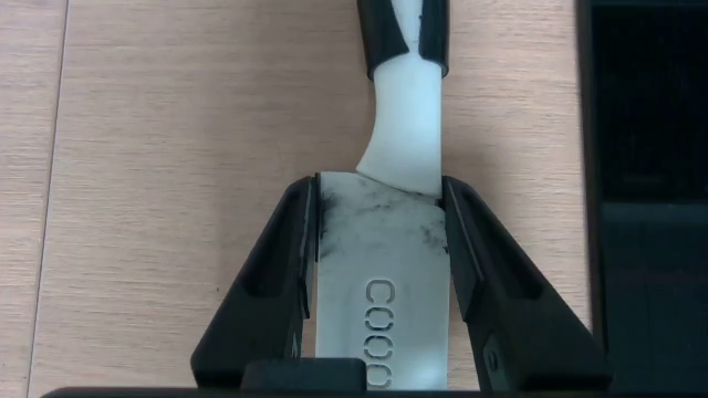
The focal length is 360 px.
> Quick one: depth of the spot at (263,70)?
A) 15.1cm
B) 32.7cm
A
> What's the depth to the spot at (79,123)?
A) 56.5cm
B) 15.2cm
C) 7.9cm
D) 29.3cm
B
> Along the viewing direction, how far away is the spot at (332,76)?
A) 28.1cm
B) 14.9cm
B
> Is the spot at (273,191) out past 20cm from the camera?
A) Yes
B) No
B
> What depth does the camera see the spot at (306,72) at?
A) 2.4cm
B) 4.4cm
C) 8.1cm
D) 15.1cm
D
> For this image, is the spot at (33,351) less than 5.9cm away from the camera?
A) Yes
B) No
B
> Compute the norm of the vector from the spot at (273,191) to the spot at (332,76).
A) 10.7cm
B) 5.3cm
B
